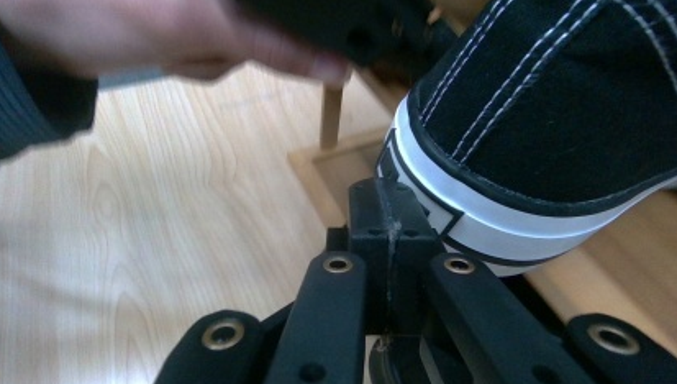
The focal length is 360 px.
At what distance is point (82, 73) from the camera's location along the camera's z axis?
0.137 meters

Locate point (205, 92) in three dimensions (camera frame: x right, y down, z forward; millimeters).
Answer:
(-169, -126, 455)

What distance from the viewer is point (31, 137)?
0.447 ft

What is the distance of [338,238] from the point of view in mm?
101

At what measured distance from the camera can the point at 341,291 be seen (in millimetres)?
66

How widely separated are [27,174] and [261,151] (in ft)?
0.746

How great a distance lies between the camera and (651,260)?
0.435 feet

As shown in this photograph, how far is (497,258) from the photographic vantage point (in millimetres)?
124

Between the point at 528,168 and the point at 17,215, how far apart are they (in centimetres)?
41.0

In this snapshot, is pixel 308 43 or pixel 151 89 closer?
pixel 308 43

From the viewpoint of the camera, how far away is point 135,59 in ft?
0.435

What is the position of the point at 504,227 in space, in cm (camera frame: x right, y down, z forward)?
(5.4, 1.2, 11.6)

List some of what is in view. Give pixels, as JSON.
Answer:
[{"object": "white heel band", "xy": [486, 217]}]

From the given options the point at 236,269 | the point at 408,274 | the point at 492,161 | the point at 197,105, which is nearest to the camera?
the point at 408,274

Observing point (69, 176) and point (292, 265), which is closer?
point (292, 265)

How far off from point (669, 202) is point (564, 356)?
15.3 centimetres

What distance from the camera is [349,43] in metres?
0.119

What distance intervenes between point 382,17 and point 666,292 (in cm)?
13.8
